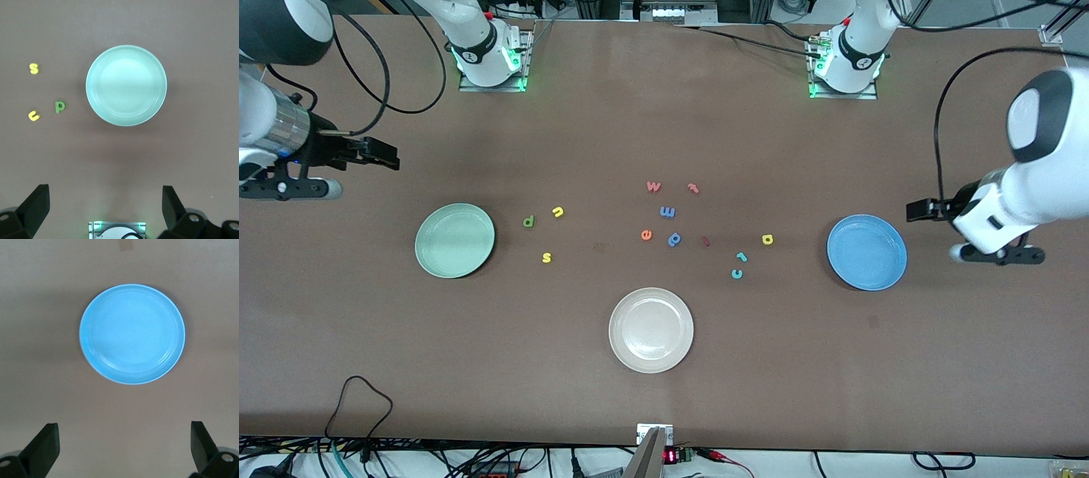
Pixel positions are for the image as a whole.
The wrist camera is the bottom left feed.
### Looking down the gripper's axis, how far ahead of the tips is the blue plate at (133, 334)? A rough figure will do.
28cm

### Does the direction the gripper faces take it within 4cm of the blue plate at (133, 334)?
No

